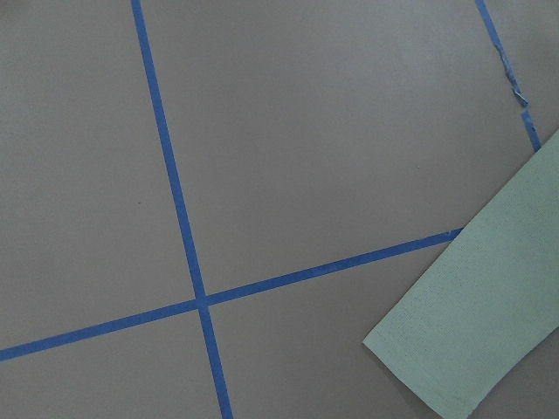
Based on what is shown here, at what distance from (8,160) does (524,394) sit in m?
0.571

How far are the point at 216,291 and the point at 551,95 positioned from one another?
1.455ft

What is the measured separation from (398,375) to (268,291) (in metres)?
0.151

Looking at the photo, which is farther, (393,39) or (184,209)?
(393,39)

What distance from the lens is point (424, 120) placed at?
454mm

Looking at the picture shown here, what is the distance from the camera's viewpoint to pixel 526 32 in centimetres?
48.8

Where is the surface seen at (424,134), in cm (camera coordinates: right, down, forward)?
(16.1, -8.6, 45.1)

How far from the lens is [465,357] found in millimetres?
405

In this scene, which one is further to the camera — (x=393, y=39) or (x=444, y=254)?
(x=393, y=39)

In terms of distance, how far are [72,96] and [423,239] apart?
39.9 cm

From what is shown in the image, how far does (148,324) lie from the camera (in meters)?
0.391

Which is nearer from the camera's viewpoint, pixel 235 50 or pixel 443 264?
pixel 443 264

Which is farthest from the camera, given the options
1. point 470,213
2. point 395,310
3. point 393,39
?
point 393,39

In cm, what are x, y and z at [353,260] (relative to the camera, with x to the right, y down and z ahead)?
(7.6, 5.0, 41.8)

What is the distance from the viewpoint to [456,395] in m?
0.393

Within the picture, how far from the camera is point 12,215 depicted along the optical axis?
0.400 m

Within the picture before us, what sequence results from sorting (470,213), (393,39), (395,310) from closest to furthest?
1. (395,310)
2. (470,213)
3. (393,39)

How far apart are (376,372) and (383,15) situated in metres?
0.397

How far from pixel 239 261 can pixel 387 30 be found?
1.034 ft

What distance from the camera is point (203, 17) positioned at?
1.503 ft

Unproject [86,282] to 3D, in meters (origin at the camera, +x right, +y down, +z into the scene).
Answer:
(-0.187, 0.068, 0.394)

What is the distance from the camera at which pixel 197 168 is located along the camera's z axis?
42.4 centimetres

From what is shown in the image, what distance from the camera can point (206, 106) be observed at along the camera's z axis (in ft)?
1.436
